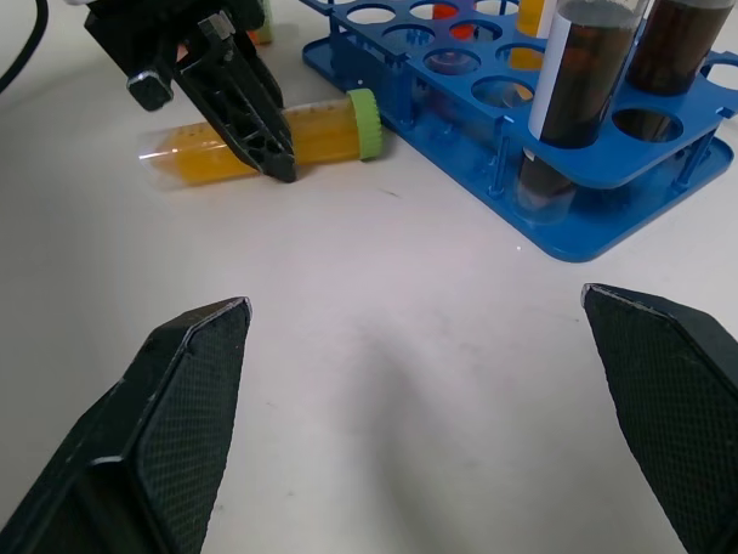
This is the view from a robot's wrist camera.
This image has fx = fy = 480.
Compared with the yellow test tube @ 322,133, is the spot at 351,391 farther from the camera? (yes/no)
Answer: no
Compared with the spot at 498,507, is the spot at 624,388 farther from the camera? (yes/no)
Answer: no
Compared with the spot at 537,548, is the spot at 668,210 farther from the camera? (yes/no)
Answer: yes
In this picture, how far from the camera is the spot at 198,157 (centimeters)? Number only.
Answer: 22.6
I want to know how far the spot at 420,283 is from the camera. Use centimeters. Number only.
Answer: 19.9
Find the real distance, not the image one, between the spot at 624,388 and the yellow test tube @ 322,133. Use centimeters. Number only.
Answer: 18.8
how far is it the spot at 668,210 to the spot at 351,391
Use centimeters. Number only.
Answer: 17.4
